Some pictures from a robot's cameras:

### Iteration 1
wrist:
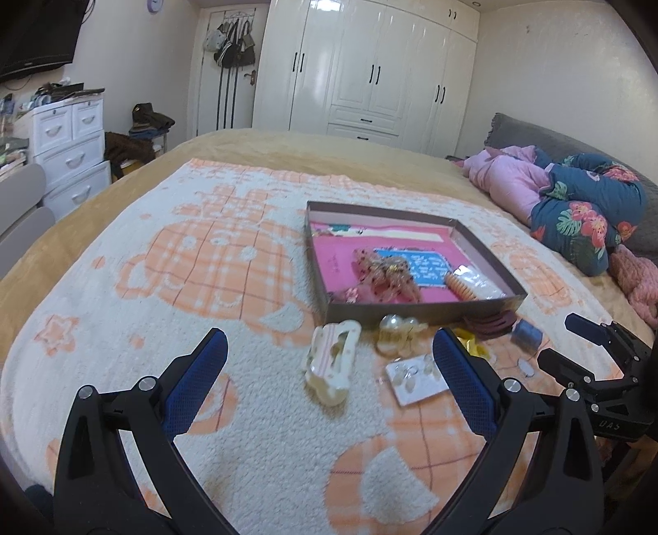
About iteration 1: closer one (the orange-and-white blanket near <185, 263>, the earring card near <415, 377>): The earring card.

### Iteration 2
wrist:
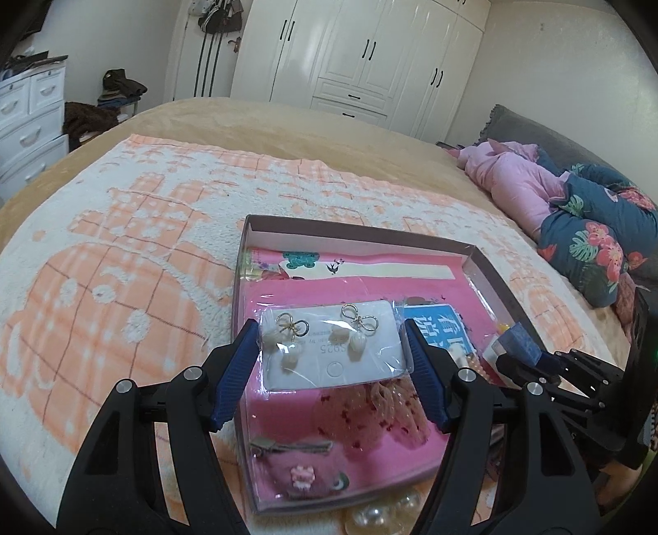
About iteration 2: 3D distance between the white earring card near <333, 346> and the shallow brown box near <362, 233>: 17.4 cm.
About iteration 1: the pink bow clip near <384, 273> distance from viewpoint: 28.7 cm.
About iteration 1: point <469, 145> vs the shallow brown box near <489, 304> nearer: The shallow brown box near <489, 304>.
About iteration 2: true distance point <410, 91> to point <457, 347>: 275.7 cm.
